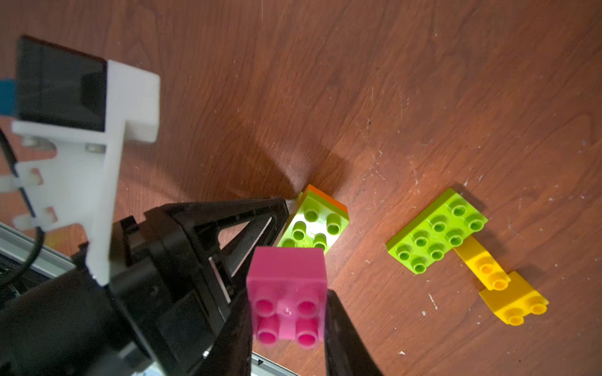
Okay, the loose green brick at pixel x=436, y=231 versus the pink brick at pixel x=286, y=270: which one's closer to the camera? -> pink brick
5 centimeters of clearance, enough for the pink brick at pixel x=286, y=270? -> Yes.
